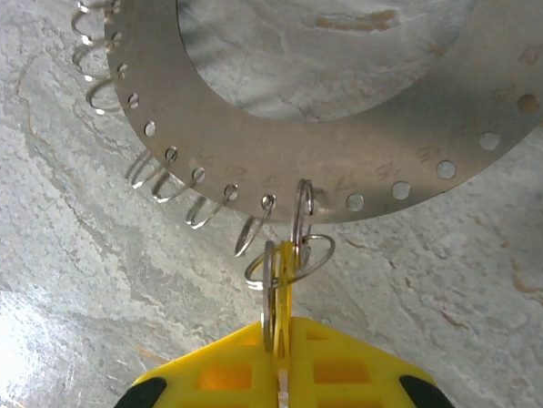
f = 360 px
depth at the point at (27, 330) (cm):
14.5
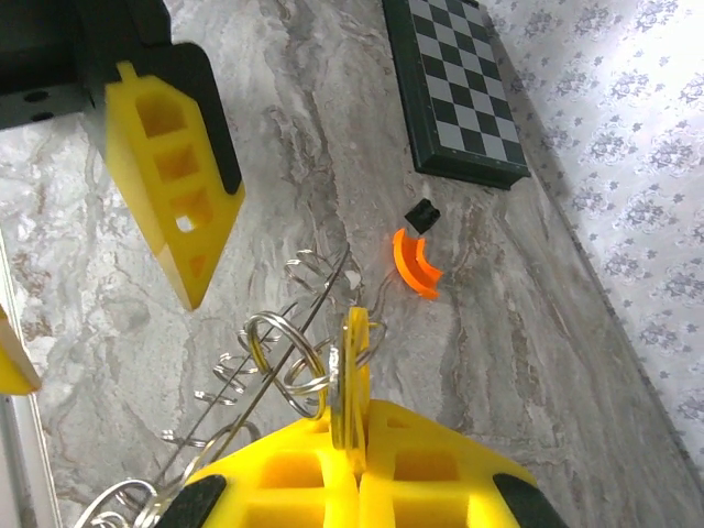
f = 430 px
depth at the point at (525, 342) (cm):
55.1
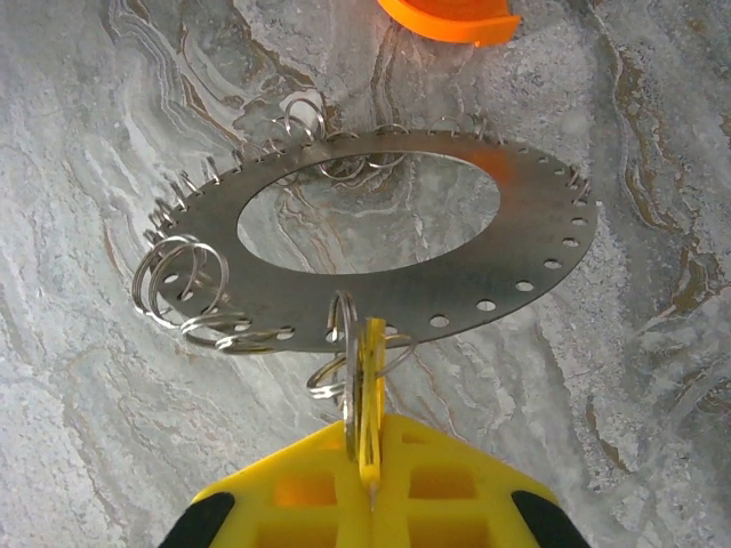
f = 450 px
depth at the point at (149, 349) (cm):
20.6
